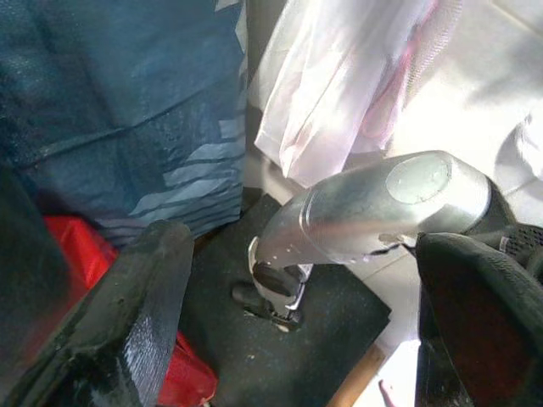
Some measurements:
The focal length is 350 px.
* **nearest pick (the surface at column 120, row 65, the surface at column 429, row 186):** the surface at column 429, row 186
* **estimated depth of the surface at column 364, row 225:** 11.8 inches
* **the surface at column 101, row 237 to the surface at column 148, row 119 straight line:** 7.3 inches
* **the surface at column 101, row 237 depth from viewpoint:** 19.5 inches
